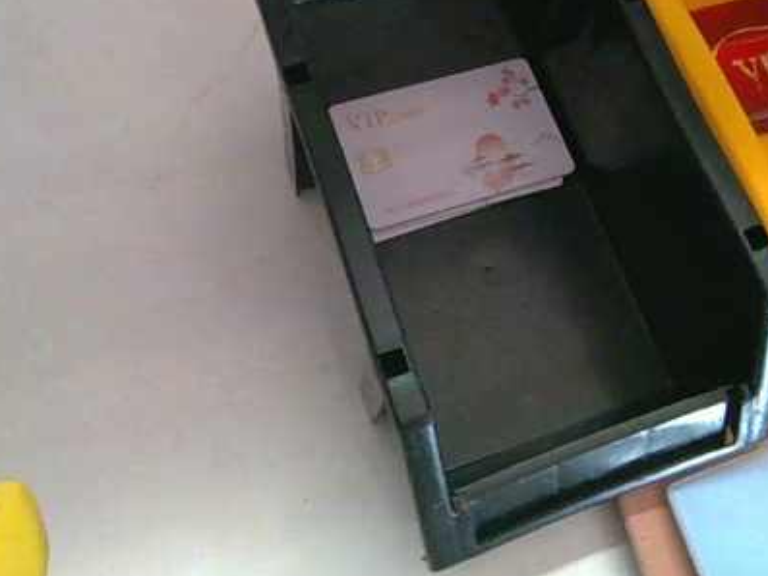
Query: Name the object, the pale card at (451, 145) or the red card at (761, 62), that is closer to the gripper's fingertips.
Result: The pale card.
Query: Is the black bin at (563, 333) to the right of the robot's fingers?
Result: Yes.
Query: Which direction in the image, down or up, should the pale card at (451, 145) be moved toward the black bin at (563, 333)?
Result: Down.
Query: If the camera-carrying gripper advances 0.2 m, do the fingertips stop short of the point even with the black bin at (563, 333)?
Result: No.
